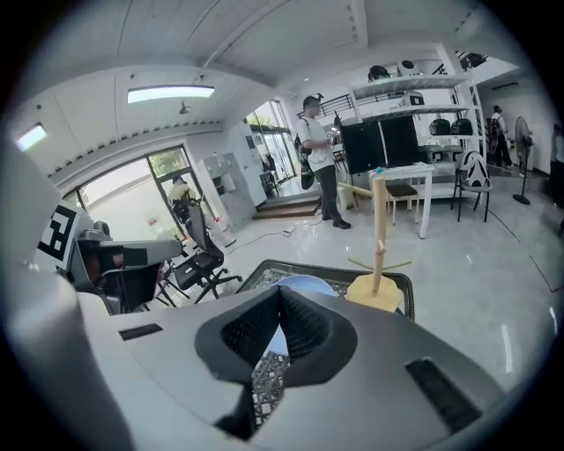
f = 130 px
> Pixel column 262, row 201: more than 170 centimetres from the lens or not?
yep
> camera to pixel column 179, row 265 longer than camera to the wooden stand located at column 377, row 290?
yep
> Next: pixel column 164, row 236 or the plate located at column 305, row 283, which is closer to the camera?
the plate located at column 305, row 283
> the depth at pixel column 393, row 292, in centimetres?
28.6 centimetres
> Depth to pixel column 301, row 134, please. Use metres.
1.374 metres
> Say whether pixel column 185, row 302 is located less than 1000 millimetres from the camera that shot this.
nope
